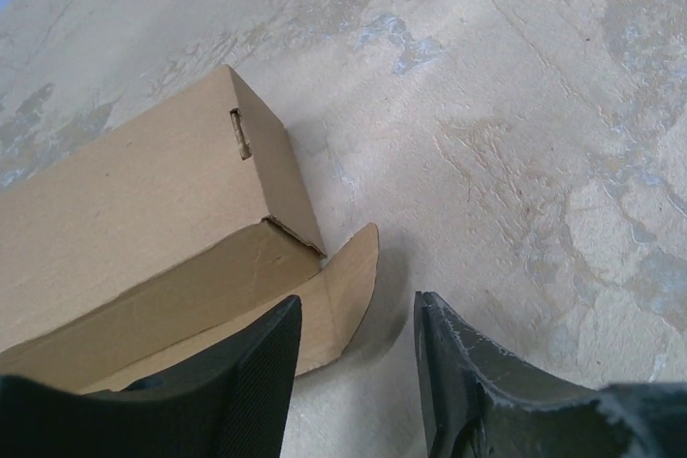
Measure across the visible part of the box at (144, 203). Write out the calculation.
Actual size ≈ 10.8 cm
Opposite edges: (122, 125), (183, 341)
Size in the image = √((183 − 122)² + (341 − 125)²) = 224 px
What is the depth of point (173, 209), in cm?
16.9
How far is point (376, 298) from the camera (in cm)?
18.5
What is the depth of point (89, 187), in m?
0.191
